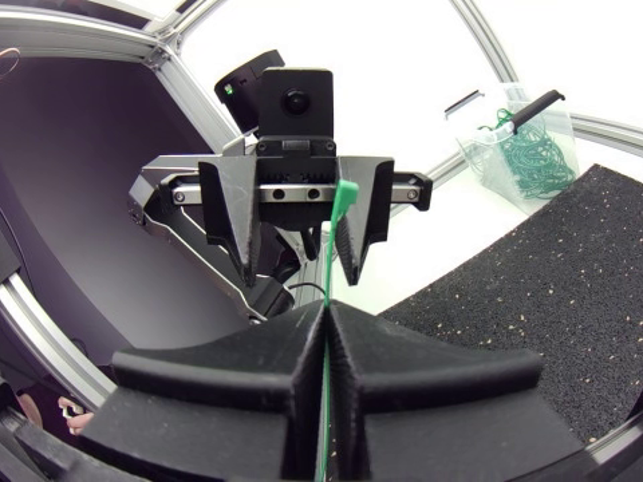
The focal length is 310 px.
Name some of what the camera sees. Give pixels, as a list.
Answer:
- tie (347,196)
- transparent bin (519,147)

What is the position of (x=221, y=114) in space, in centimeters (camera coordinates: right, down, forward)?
(-25.8, -32.1, 70.3)

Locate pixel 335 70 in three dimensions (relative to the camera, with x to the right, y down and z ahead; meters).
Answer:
(0.033, -0.427, 0.678)

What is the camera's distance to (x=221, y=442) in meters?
0.03

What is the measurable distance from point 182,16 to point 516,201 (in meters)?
0.89

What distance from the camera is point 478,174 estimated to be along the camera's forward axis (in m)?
0.59

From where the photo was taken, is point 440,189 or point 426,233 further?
point 440,189

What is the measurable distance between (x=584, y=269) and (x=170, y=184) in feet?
1.42

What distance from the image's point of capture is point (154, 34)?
21.89 inches

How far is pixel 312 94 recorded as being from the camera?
16.7 cm

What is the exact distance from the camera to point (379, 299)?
0.55m

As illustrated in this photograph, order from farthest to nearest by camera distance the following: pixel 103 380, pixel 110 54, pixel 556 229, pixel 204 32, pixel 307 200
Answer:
pixel 204 32 > pixel 110 54 > pixel 556 229 > pixel 103 380 > pixel 307 200

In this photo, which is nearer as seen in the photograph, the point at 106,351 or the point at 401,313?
the point at 401,313

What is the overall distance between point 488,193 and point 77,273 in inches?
63.66

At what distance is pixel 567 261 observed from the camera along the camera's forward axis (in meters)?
0.30

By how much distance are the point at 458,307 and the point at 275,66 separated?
1.225 feet

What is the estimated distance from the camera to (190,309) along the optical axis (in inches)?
65.54

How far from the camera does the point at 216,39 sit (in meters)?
0.64
